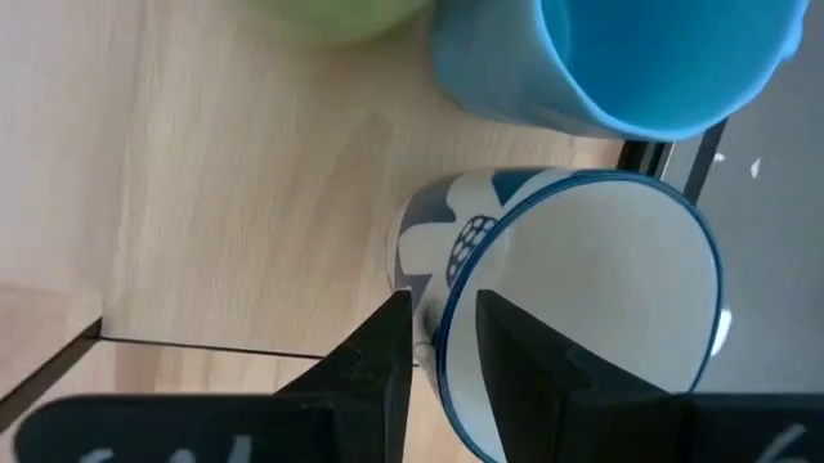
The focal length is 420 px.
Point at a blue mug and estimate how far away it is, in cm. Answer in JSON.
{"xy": [618, 59], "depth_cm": 15.8}
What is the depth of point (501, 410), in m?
0.09
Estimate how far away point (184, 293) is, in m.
0.18
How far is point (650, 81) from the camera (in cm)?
14.2
